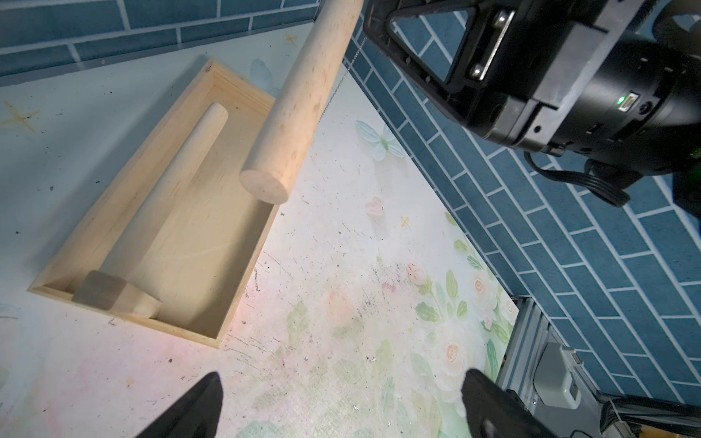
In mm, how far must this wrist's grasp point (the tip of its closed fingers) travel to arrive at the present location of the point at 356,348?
267

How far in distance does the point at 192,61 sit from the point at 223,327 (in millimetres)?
337

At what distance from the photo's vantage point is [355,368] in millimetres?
335

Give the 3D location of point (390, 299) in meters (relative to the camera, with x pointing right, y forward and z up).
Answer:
(0.077, 0.391, -0.097)

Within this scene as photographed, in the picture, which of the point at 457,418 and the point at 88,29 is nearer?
the point at 88,29

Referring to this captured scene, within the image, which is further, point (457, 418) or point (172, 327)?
point (457, 418)

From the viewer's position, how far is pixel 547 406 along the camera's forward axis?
49.2 cm

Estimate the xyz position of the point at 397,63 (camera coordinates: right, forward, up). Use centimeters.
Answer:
(2.9, 13.2, 8.6)

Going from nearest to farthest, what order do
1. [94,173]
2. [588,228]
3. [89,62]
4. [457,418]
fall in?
[94,173]
[89,62]
[457,418]
[588,228]

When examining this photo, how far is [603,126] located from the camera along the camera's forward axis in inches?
4.54

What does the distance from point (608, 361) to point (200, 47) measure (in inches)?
37.47

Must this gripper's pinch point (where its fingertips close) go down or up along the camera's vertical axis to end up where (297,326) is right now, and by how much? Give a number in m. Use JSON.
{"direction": "down", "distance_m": 0.059}

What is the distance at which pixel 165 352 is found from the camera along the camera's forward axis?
248 mm

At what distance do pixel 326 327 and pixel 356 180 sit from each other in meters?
0.229

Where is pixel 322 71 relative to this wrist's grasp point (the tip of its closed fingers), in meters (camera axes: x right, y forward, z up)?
(-0.009, 0.006, 0.114)

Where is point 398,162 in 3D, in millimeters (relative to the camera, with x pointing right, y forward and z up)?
(111, 486, 133)

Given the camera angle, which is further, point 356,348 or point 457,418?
point 457,418

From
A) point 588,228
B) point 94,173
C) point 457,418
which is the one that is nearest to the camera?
point 94,173

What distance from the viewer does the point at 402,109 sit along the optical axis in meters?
0.525

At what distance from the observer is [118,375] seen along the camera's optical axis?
228mm

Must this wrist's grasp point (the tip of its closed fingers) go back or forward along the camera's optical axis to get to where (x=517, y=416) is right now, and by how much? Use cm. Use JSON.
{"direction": "back", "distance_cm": 2.7}

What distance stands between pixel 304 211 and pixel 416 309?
237 mm

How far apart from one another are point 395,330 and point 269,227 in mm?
239

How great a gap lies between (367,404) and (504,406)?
0.307 m

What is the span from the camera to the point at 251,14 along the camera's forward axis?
1.286 ft

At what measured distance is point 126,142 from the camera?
0.280 metres

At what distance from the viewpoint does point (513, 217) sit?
19.50 inches
